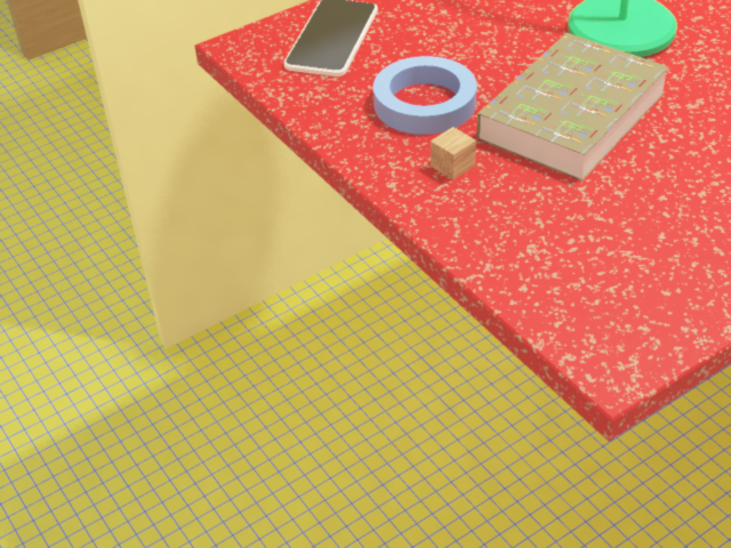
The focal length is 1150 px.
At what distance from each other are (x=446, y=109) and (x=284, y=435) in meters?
0.919

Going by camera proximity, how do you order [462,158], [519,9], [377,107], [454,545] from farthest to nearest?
[454,545]
[519,9]
[377,107]
[462,158]

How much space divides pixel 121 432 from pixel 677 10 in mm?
1169

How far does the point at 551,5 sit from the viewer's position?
54.57 inches

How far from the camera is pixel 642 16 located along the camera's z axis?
132.6 centimetres

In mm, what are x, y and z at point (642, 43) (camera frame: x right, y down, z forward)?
(309, -257, 1285)

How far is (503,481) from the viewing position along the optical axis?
1.885 metres

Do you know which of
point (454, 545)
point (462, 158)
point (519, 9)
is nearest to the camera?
point (462, 158)

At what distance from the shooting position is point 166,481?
6.276 feet

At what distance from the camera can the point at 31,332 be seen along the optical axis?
2.174 meters

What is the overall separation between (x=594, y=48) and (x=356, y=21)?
0.940ft

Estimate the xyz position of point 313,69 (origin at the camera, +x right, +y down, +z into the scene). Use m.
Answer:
(-0.059, -0.231, 1.296)

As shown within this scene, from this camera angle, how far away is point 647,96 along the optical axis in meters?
1.208

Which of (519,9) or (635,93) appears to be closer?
(635,93)

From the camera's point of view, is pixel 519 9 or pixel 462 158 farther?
pixel 519 9

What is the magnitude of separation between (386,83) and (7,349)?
3.905 ft

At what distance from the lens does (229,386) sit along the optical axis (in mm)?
2057

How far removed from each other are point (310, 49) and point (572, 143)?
1.153 ft

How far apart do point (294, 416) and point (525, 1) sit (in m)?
0.897

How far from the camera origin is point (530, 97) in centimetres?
119.4

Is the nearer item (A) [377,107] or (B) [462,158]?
(B) [462,158]

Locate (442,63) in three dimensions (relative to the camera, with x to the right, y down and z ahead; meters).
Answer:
(0.085, -0.231, 1.263)

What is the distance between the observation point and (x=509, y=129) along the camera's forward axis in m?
1.167
